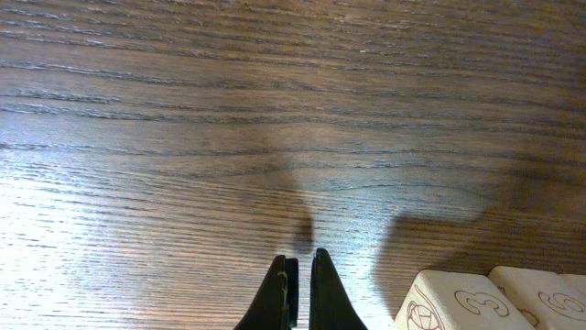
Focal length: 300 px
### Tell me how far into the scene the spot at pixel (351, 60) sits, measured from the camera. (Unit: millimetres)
About 79 millimetres.

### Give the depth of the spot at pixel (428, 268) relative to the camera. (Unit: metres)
About 0.112 metres from the camera.

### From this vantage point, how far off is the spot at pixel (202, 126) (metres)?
0.082 metres, roughly.

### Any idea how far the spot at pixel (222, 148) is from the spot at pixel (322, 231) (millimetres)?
Best guess: 43 millimetres.

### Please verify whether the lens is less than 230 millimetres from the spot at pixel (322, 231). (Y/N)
Y

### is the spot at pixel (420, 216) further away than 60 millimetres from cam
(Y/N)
Y

